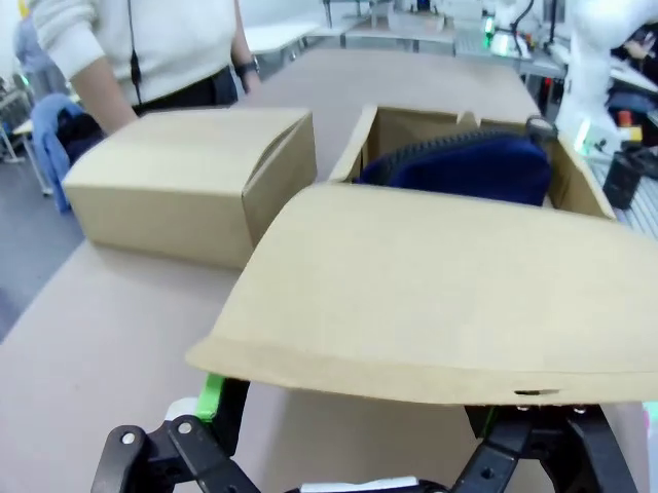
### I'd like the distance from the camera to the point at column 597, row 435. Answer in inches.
2.8 inches

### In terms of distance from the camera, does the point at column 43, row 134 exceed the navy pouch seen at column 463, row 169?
Yes

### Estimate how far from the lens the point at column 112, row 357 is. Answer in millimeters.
275 millimeters

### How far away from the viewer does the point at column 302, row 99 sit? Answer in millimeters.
664 millimeters

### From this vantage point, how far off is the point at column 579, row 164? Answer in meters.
0.306 meters

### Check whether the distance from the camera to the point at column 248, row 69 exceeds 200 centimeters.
No

